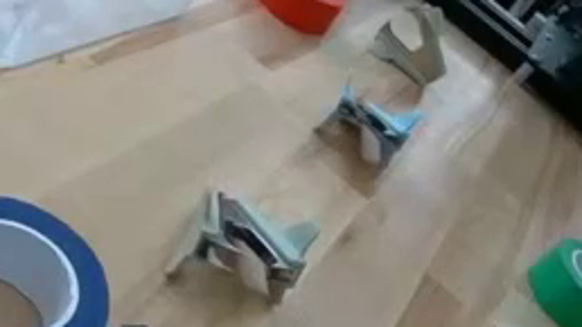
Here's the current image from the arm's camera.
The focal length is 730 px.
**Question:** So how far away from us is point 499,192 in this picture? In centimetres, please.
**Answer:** about 49.5 cm

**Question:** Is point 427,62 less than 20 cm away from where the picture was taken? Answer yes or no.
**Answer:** no

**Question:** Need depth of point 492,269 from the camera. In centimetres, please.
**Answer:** about 41.1 cm

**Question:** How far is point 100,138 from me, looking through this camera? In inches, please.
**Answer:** about 12.1 in

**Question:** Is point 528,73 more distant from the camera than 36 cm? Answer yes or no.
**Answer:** yes

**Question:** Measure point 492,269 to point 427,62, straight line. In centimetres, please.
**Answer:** about 20.0 cm

